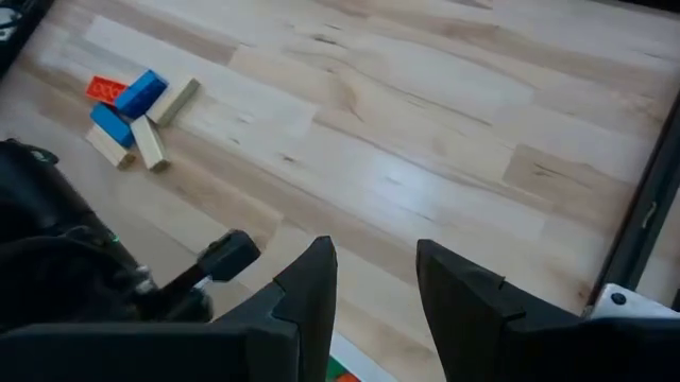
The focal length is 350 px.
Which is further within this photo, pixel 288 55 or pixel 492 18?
pixel 288 55

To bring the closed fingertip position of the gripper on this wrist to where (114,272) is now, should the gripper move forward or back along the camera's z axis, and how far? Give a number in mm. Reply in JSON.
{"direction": "forward", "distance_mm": 76}

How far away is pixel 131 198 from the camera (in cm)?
44.0

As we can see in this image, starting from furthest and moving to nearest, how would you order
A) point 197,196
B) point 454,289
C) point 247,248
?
point 197,196 > point 247,248 > point 454,289

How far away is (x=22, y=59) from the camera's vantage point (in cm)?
55.8

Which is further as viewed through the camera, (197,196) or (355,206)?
(197,196)

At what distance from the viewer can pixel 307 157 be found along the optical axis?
0.397 metres

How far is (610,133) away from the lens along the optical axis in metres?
0.329

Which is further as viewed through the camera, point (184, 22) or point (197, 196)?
point (184, 22)

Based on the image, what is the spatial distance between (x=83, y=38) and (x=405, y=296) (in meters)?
0.618

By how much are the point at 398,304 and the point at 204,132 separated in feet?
1.033

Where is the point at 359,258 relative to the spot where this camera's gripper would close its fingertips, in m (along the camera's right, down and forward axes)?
(0.002, 0.048, 0.246)

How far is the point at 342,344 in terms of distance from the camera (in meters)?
0.337

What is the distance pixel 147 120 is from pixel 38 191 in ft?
0.977

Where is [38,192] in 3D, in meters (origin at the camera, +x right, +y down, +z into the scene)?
(-0.166, -0.001, 0.184)

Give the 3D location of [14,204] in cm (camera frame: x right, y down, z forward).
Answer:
(-17.1, 0.5, 17.5)

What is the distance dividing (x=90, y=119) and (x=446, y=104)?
0.491m

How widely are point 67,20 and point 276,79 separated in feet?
1.349

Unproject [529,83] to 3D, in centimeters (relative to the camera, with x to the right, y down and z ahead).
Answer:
(19.1, -11.6, 35.8)

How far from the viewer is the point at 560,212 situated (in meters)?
0.323

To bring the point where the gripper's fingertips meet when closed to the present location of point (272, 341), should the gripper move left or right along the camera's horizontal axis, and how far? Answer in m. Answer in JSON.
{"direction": "left", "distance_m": 0.021}

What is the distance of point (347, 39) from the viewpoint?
422mm

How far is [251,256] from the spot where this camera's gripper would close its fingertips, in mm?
131

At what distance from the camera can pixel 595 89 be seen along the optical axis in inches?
13.45

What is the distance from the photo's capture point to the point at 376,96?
395 millimetres

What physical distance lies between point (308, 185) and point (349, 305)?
0.136 metres

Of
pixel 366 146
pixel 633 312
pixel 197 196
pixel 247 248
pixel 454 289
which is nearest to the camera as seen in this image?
pixel 454 289
